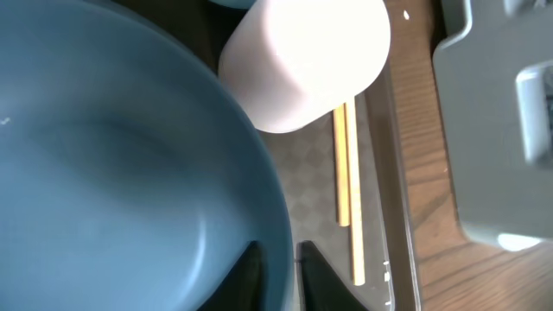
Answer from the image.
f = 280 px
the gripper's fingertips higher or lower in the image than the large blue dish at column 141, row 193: Lower.
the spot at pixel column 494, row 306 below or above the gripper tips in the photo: Below.
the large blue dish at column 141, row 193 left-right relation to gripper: Left.
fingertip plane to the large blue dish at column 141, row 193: 2.4 inches.
